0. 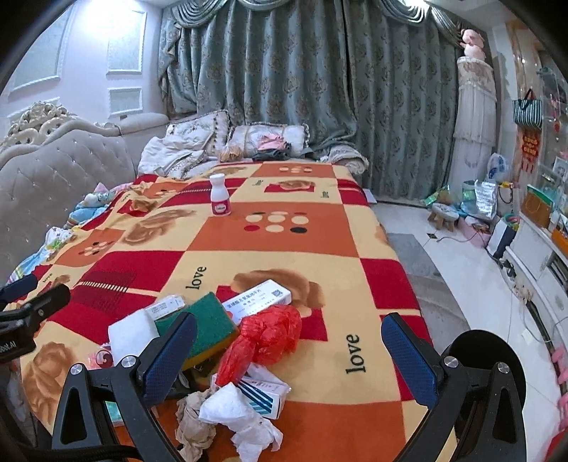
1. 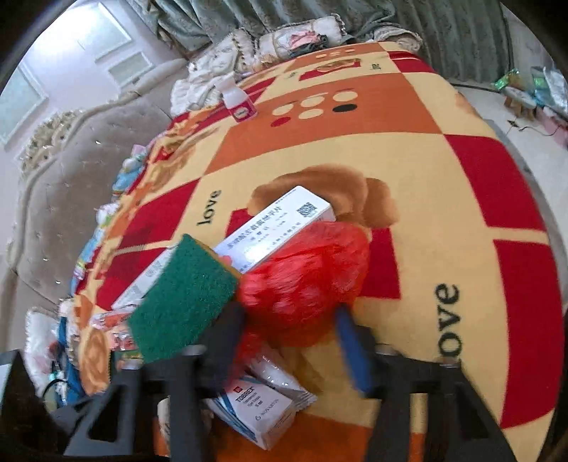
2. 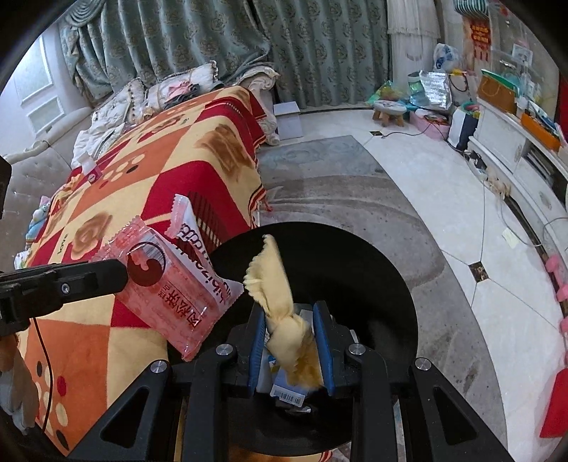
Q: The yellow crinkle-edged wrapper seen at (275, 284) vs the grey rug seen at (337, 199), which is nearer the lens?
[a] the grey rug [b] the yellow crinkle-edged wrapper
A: b
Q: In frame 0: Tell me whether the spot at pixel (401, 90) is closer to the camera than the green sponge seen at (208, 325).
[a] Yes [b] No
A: b
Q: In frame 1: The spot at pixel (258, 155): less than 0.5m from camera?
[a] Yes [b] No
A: a
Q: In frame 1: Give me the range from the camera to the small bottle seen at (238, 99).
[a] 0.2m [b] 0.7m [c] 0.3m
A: c
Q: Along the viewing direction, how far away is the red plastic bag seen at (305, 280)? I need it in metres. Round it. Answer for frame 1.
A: 0.1m
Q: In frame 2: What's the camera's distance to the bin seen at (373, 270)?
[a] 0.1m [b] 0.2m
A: b
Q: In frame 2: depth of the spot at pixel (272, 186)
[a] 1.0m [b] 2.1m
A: a
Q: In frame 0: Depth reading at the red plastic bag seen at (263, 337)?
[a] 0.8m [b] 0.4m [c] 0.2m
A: c
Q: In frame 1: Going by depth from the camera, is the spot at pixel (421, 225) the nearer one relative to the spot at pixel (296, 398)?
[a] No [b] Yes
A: a
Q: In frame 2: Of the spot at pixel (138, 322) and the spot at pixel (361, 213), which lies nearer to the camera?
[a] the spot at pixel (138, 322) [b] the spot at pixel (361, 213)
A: a
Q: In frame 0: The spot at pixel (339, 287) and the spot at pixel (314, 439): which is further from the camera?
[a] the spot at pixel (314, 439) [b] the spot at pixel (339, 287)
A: b
